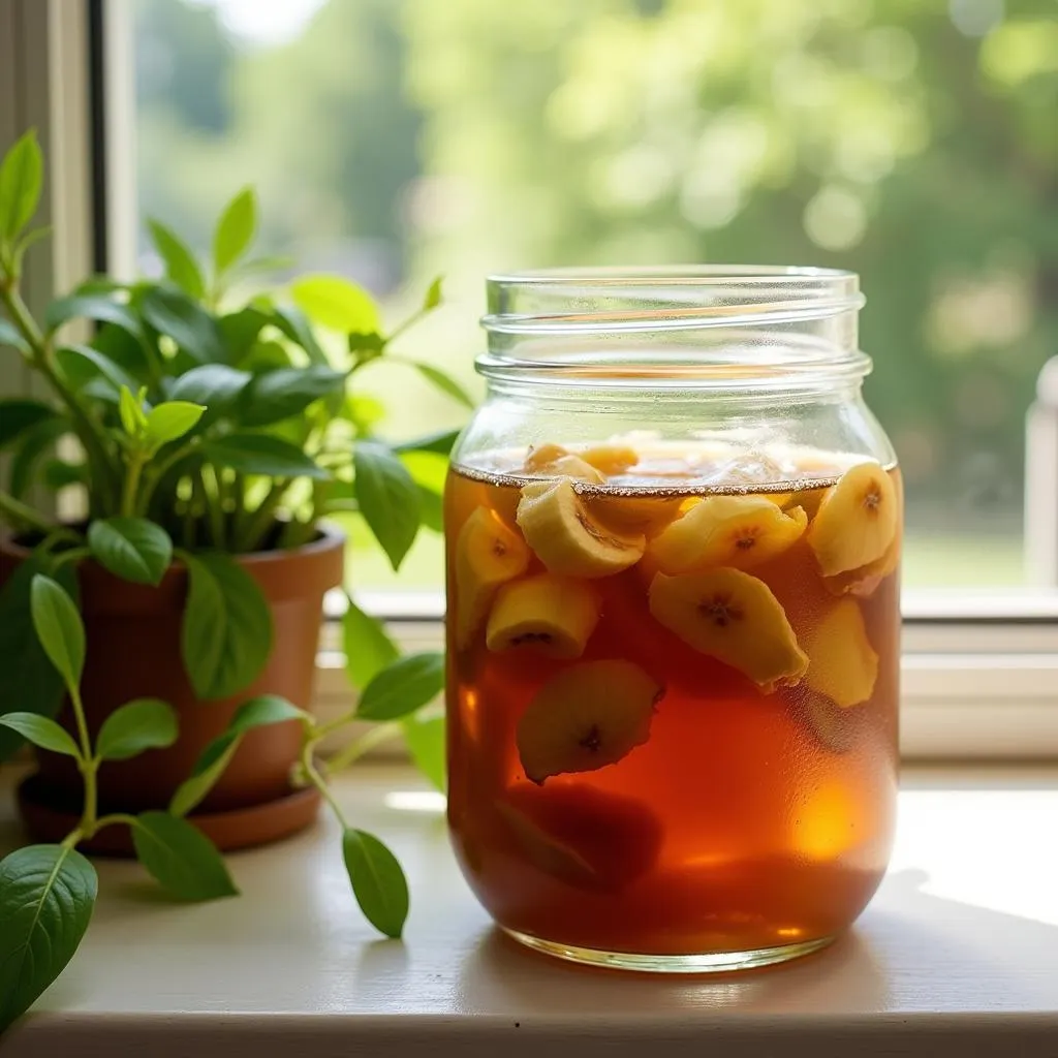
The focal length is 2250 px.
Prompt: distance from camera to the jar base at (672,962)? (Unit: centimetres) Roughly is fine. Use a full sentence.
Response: The jar base at (672,962) has a depth from the camera of 52 cm.

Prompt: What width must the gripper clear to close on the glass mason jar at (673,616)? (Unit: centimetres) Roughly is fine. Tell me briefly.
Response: The glass mason jar at (673,616) is roughly 10 cm across.

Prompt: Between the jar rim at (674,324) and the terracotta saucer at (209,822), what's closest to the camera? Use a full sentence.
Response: Of the jar rim at (674,324) and the terracotta saucer at (209,822), the one in front from the camera's view is the jar rim.

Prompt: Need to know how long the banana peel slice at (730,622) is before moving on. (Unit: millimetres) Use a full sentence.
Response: Based on the photo, the length of the banana peel slice at (730,622) is estimated at 39 mm.

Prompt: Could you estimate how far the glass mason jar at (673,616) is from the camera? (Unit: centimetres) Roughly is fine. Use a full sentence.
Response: The glass mason jar at (673,616) sits 50 cm from the camera.

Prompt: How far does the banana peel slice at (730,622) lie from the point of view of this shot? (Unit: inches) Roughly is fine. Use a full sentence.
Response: From the viewpoint of this photo, the banana peel slice at (730,622) is 20 in away.

